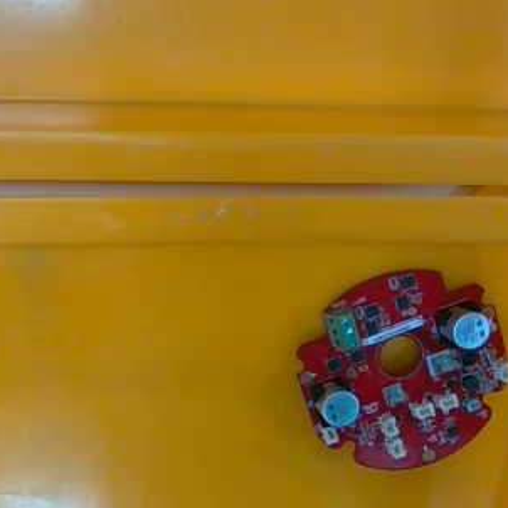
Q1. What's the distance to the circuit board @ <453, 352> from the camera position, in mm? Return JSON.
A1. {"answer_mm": 290}

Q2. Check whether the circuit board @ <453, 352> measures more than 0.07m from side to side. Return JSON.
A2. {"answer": true}

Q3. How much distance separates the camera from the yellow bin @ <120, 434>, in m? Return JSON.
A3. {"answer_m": 0.307}

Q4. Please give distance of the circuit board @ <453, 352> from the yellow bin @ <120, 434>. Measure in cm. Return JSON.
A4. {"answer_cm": 15.4}

